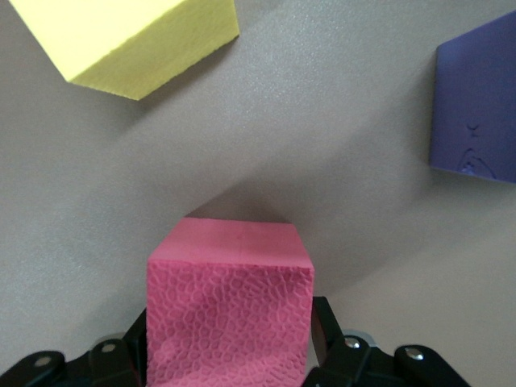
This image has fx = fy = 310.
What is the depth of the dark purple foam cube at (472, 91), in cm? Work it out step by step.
True size ≈ 5.8 cm
Edge pixels: (472, 30), (472, 176)
Size in pixels = 176 − 30 = 146 px
Depth = focal length × true size ÷ size in pixels = 310 × 5.8 ÷ 146 = 12.3 cm
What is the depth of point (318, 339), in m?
0.130
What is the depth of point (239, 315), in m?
0.111
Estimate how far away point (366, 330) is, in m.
0.179
